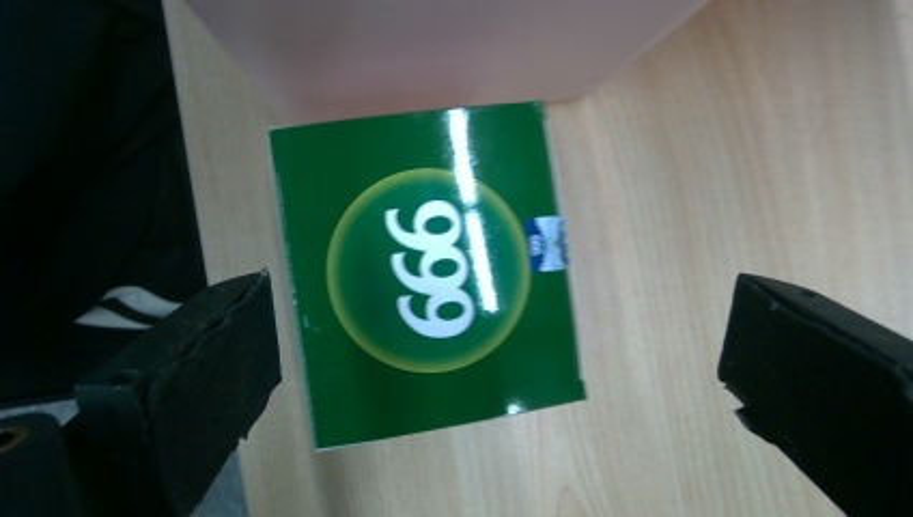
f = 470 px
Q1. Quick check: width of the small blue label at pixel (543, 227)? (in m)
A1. Around 0.011 m, I'd say.

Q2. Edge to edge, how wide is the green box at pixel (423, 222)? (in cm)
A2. About 7.5 cm.

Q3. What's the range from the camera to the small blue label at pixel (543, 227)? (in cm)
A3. Roughly 13.1 cm.

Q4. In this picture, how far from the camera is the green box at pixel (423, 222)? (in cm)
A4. I'd say 12.6 cm.

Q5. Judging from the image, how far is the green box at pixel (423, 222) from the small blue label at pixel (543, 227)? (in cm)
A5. Somewhere around 3.4 cm.

